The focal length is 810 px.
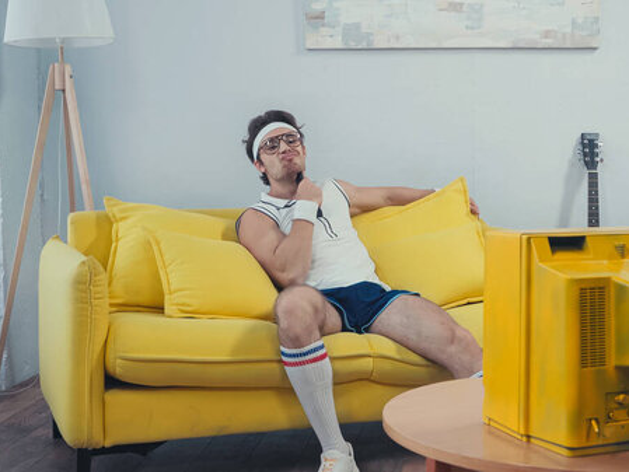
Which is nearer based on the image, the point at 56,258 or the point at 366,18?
the point at 56,258

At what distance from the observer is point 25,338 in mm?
3397

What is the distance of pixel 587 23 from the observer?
3.26m

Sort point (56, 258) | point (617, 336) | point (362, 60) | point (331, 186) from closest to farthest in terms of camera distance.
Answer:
point (617, 336) < point (56, 258) < point (331, 186) < point (362, 60)

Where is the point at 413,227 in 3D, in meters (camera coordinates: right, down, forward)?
(0.34, -0.03, 2.80)

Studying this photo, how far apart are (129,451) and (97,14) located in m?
1.56

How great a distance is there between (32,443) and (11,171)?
1.22m

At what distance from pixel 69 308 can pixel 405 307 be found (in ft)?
3.04

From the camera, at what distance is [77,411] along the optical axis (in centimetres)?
210

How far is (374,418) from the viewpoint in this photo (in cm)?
229

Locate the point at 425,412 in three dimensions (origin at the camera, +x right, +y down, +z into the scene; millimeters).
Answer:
(191, 305, 1393)

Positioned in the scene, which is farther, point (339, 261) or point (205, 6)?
point (205, 6)

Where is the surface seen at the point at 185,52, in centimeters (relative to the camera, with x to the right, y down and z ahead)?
(-53, -76, 336)

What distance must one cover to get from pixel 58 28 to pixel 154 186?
0.80m

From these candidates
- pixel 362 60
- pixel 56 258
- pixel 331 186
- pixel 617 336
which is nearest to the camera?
pixel 617 336

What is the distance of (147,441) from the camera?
2.18 meters

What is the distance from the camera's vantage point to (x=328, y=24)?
3.30m

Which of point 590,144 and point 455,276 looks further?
point 590,144

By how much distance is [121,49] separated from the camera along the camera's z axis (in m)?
3.37

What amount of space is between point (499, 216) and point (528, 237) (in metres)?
2.20

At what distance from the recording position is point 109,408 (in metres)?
2.15

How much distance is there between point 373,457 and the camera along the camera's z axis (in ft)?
7.90

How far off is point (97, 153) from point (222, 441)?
1428 millimetres
